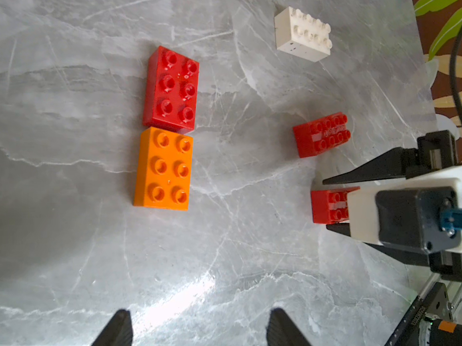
(1) Distance from the end of the fingers to the white brick at pixel x=303, y=39, please. Give it in millimeters.
Solution: Approximately 267 millimetres.
(2) Up or down, going by the wrist camera, to point the end effector at the orange brick at pixel x=165, y=164?
Solution: Shift up.
(3) how far in front of the tool tip is the orange brick at pixel x=165, y=164, along the approach
Give it in millimeters.
Solution: Approx. 93 millimetres.
(4) left or right of the gripper, the orange brick at pixel x=165, y=164?
Solution: I'd say left.
